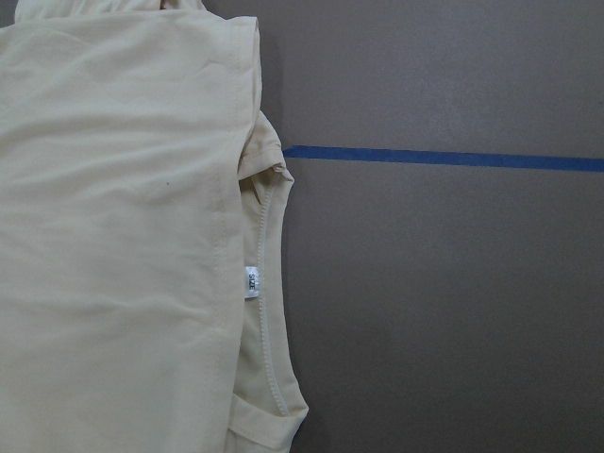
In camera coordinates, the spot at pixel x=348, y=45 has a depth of 35cm.
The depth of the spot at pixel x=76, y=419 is 26cm.
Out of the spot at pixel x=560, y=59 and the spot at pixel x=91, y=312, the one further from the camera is the spot at pixel x=560, y=59.
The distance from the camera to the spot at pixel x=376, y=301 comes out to 28cm.
